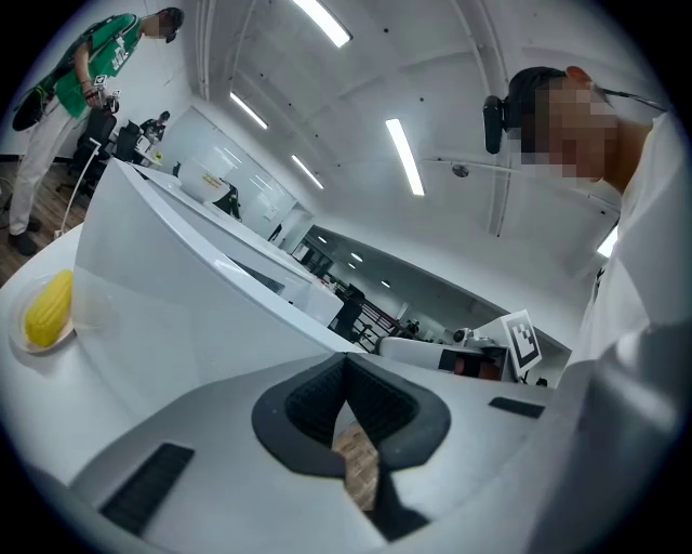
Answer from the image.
depth reading for point x=381, y=212	14.0 feet
range to point x=448, y=175	8.0 feet
camera-to-point x=394, y=176 distance	11.2 feet
camera depth of point x=361, y=224	14.9 feet
measured depth of point x=319, y=232	18.2 feet
distance camera to point x=480, y=175	6.5 feet
point x=443, y=275 camera range	9.8 feet
